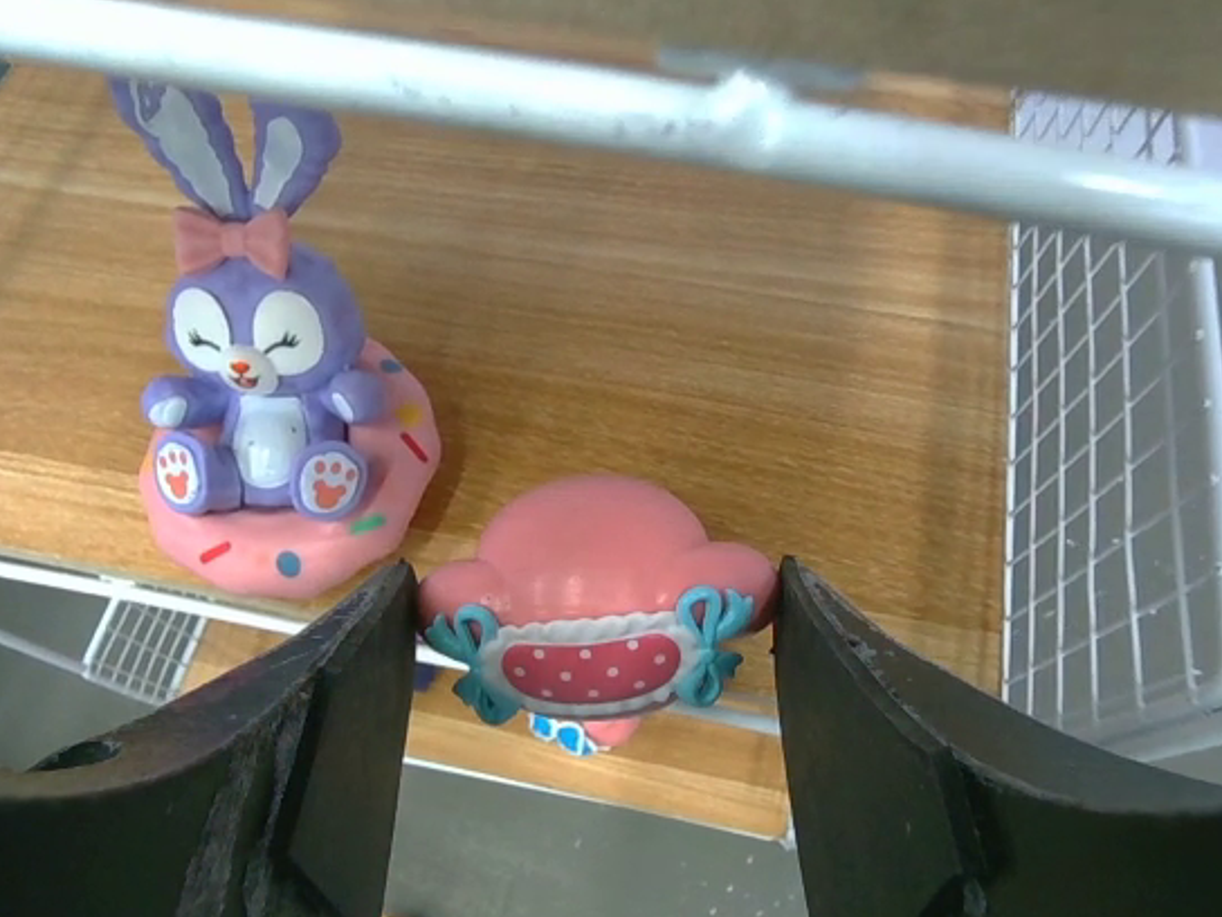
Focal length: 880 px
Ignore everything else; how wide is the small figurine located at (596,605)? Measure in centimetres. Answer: 4.4
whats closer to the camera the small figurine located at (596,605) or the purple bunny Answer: small figurine
